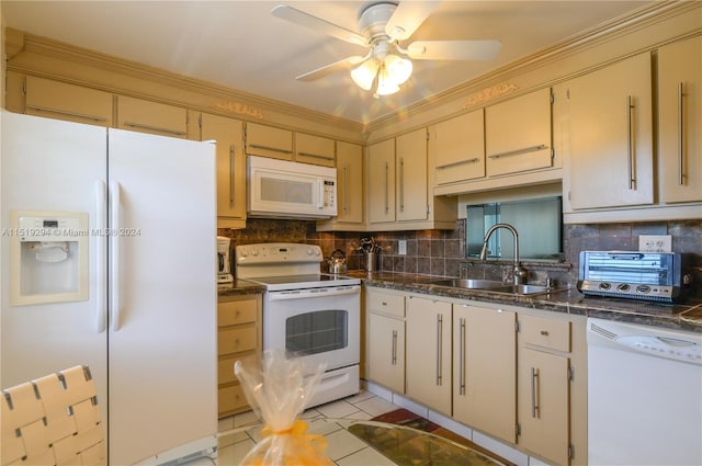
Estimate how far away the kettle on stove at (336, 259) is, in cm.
319.3
